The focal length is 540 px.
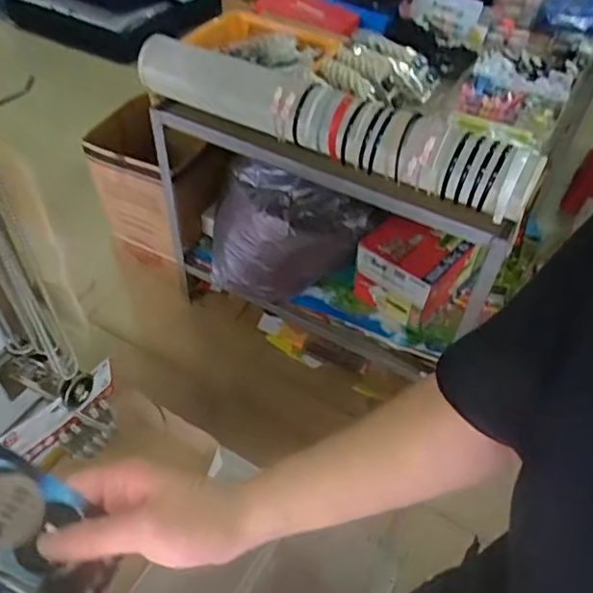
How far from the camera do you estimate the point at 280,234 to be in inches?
61.73

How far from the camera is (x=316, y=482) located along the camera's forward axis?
0.38m

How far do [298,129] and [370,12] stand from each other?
30.08 inches

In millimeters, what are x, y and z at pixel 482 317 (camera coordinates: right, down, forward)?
(595, 66, 1734)

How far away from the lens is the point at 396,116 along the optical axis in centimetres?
118.0

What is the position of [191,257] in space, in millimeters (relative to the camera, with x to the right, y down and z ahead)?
(-360, -133, 1851)

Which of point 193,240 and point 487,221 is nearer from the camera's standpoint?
point 487,221

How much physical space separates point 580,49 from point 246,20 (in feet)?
3.90

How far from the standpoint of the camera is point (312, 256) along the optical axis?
166.2cm

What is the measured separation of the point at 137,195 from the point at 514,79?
1.23 m

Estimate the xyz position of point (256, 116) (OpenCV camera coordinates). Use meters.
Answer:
(-0.100, -0.452, 1.358)

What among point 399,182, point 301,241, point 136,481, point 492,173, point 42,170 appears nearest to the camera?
point 136,481

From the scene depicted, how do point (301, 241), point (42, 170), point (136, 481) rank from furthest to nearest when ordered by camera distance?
point (42, 170) → point (301, 241) → point (136, 481)

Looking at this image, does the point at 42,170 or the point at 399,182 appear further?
the point at 42,170

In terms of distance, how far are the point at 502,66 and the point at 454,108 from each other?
10.63 inches

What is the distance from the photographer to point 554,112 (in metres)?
1.48

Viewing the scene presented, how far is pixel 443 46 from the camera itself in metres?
1.77

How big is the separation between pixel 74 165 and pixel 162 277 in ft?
1.57

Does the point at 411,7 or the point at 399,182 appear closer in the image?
the point at 399,182

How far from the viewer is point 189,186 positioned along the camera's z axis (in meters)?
1.72

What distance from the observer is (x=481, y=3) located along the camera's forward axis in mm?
1864

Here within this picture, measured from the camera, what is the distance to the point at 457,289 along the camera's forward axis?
1.77 metres

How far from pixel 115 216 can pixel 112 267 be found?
180 millimetres
